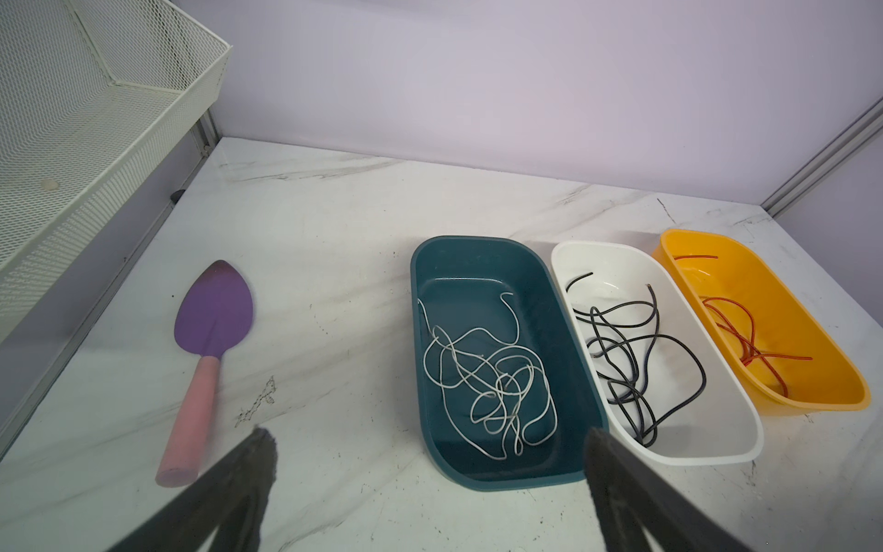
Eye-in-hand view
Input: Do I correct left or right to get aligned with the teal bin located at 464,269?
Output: Right
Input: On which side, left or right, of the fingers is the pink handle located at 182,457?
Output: Left
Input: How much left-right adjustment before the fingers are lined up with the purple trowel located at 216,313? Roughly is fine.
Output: Left by 0.23 meters
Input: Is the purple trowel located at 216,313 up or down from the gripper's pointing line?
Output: Down
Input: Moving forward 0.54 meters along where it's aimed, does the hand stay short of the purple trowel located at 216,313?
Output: No
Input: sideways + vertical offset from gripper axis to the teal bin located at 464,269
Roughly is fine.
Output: Right by 0.04 meters; down by 0.09 meters
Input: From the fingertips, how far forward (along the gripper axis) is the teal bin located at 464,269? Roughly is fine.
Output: 0.30 meters
